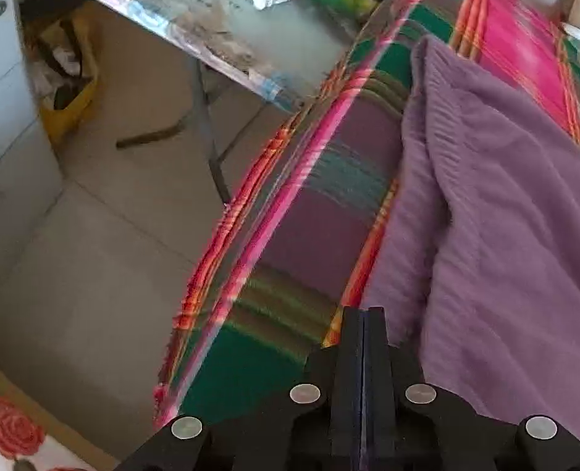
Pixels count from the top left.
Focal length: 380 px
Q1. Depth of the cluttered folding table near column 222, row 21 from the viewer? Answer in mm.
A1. ~344 mm

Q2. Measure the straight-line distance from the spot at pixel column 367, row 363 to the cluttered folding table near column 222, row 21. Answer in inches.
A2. ~14 in

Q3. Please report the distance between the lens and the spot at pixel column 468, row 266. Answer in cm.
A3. ~15 cm

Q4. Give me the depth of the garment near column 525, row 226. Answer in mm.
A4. ~178 mm

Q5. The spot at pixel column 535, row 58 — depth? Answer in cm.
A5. ~31 cm

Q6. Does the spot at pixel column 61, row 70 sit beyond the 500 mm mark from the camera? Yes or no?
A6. yes

